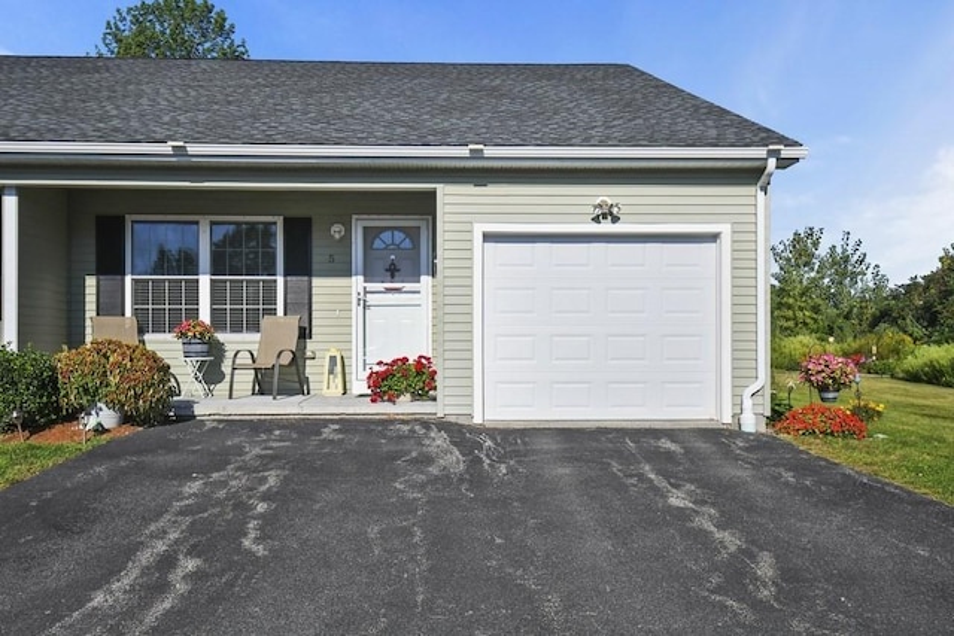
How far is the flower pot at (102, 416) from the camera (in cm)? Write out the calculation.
Edge pixels: (86, 418), (123, 418)
True size ~ 33.1 cm
Apparent size = 123 - 86 = 37 px
Focal length ~ 660 px
Depth = focal length * true size / apparent size = 660 * 33.1 / 37 = 590.4 cm
